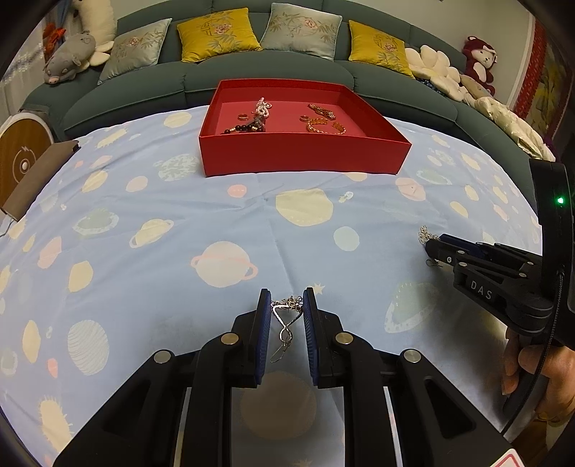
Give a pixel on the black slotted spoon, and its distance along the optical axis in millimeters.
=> I don't see a black slotted spoon.
Tell me the distance from the camera to the spot at pixel (x=341, y=261). Reply in plain English.
=> Around 176 millimetres.
What distance separates the blue cloth at (x=144, y=216) from the camera? Reply in plain English.
=> 183 millimetres, roughly.
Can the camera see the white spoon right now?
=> no
Locate a red tray and estimate the distance from the camera (millimeters).
=> (x=306, y=158), 224 millimetres
